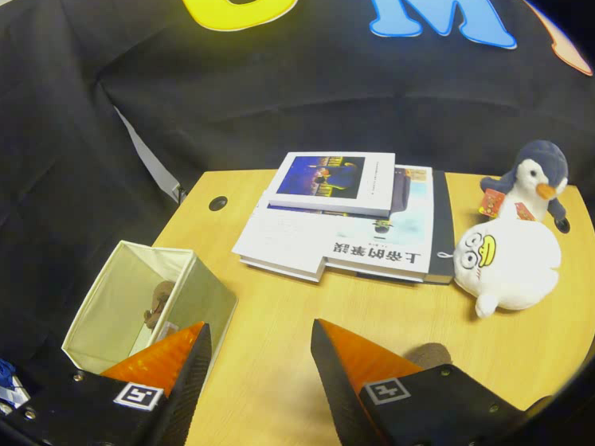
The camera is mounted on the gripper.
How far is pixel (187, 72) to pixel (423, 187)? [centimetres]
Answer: about 69.7 centimetres
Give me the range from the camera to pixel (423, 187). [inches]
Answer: about 18.0 inches
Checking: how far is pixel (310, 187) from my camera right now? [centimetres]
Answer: about 49.0 centimetres
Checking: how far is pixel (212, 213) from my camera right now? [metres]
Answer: about 0.684 metres
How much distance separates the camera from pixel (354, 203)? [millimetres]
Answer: about 434 millimetres
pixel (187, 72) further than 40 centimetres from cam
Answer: yes
